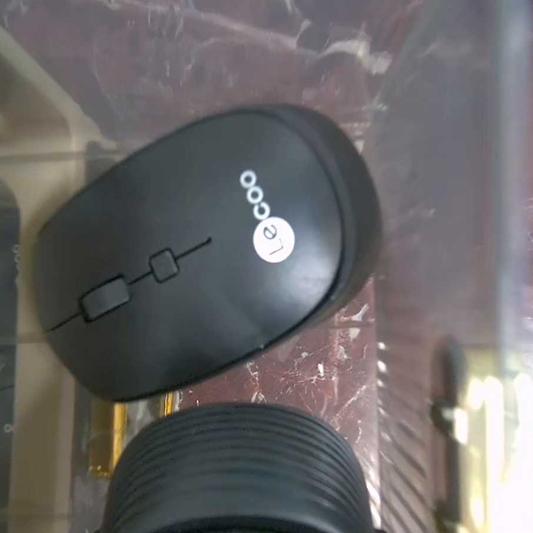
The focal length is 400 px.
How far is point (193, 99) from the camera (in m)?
0.29
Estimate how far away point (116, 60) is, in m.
0.29
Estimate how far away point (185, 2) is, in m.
0.28
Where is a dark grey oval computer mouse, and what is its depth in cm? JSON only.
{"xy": [218, 243], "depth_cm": 9.4}
